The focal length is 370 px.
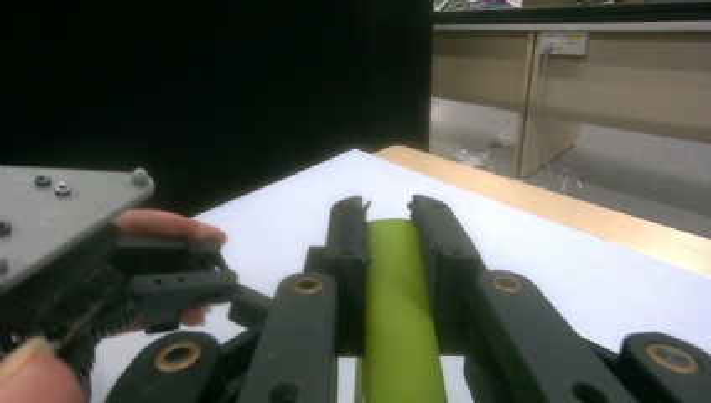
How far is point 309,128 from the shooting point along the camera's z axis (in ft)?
4.462

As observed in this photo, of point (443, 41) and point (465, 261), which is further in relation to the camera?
point (443, 41)

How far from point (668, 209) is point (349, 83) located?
1.368m

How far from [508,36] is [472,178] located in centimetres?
127.8

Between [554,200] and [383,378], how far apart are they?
475mm

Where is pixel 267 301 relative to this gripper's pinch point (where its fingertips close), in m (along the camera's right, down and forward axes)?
(-0.056, 0.048, 0.085)

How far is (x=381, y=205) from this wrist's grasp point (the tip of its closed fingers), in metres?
0.357

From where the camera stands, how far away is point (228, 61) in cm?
105.3

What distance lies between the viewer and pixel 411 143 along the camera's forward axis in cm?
154.9

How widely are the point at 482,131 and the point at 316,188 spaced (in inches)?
78.13

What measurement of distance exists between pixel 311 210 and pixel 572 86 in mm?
1404

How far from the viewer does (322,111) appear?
1.402m

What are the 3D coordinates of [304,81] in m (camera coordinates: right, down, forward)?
(-0.181, -0.428, 1.297)

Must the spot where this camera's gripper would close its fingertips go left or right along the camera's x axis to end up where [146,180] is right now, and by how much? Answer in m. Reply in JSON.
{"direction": "left", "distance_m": 0.089}

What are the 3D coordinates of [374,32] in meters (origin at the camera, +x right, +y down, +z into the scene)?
(0.076, -0.657, 1.416)

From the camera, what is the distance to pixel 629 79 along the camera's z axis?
1.287 meters

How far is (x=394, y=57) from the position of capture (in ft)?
4.667

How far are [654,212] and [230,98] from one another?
1.632 metres

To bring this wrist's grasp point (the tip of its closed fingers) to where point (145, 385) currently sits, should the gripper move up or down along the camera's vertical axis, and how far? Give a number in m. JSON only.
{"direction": "down", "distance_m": 0.019}

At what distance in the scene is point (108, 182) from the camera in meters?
0.133

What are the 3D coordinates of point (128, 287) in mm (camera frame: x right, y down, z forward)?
(-105, 40, 167)

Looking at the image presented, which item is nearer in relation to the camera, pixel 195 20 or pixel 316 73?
pixel 195 20

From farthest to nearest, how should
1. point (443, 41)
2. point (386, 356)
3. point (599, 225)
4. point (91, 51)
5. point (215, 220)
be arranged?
1. point (443, 41)
2. point (91, 51)
3. point (215, 220)
4. point (599, 225)
5. point (386, 356)

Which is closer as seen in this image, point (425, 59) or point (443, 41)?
point (425, 59)

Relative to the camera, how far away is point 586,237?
0.375m

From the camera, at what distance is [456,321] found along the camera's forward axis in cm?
8.0

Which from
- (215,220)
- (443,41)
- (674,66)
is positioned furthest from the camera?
(443,41)
